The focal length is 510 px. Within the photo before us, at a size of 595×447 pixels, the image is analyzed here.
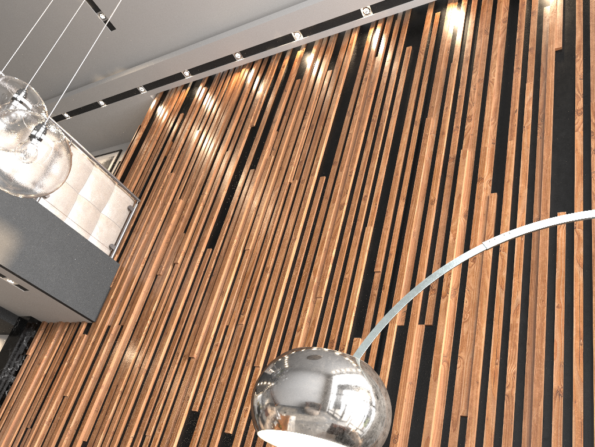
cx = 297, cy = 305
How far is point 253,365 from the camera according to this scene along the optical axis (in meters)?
3.43

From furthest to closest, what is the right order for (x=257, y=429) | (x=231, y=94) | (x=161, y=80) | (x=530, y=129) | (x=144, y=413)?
1. (x=161, y=80)
2. (x=231, y=94)
3. (x=144, y=413)
4. (x=530, y=129)
5. (x=257, y=429)

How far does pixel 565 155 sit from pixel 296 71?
286 cm

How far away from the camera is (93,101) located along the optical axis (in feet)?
21.5

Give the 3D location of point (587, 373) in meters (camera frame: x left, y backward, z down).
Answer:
(-1.38, -2.43, 0.32)

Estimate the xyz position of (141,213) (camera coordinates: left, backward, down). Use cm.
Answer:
(154, -503, -92)

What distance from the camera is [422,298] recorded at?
306 cm

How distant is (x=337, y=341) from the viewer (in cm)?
320

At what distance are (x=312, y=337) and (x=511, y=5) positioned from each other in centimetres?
310

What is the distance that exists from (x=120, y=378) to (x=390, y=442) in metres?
2.28

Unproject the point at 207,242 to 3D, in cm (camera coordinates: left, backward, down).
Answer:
(77, -433, -54)

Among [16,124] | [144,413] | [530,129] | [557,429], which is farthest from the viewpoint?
[144,413]

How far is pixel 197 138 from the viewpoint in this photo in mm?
5244

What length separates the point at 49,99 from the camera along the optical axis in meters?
6.89

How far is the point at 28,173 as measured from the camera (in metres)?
1.35

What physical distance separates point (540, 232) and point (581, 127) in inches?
31.3

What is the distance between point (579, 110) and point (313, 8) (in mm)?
2722

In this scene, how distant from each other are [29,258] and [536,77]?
13.0 ft

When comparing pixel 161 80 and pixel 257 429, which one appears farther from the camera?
pixel 161 80

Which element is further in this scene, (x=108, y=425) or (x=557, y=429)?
(x=108, y=425)

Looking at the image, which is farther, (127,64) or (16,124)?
(127,64)

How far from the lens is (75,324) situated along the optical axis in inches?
182

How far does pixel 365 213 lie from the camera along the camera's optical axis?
11.9 feet
